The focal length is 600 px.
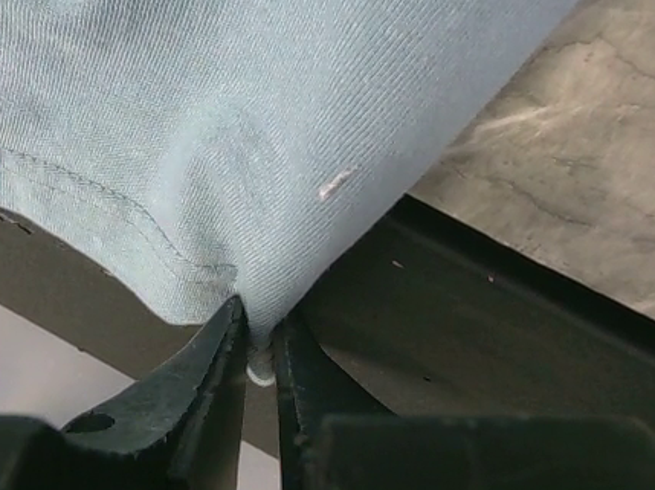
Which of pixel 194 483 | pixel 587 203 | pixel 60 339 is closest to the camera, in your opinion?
pixel 194 483

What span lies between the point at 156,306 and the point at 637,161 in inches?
4.13

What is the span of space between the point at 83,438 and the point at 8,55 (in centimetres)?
8.1

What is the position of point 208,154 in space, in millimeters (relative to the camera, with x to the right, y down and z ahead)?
(-23, -17, 113)

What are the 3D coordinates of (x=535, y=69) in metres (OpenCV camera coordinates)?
(0.030, -0.025, 0.088)

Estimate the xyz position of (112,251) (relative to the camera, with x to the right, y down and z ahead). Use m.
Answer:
(-0.052, 0.001, 0.142)

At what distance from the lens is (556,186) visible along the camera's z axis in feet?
0.33

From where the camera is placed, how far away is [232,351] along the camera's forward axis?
0.385 feet

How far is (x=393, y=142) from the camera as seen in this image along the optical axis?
0.10m

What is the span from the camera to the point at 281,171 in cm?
10.6

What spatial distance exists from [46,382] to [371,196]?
193 mm

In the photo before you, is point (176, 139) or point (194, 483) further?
point (176, 139)

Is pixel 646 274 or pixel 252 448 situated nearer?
pixel 646 274

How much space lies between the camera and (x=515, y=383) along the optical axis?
5.20 inches

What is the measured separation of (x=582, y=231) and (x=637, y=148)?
1.8 centimetres

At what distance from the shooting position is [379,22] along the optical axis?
0.275ft

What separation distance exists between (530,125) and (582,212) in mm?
18

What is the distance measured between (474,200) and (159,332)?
0.10 meters

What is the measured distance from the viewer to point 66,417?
25.8cm

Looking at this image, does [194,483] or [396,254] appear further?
[396,254]

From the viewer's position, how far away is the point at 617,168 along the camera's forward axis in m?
0.09

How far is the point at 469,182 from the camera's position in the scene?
105mm

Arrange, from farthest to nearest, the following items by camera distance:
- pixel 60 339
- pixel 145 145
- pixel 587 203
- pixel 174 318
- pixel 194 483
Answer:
pixel 60 339 > pixel 174 318 > pixel 145 145 > pixel 587 203 > pixel 194 483
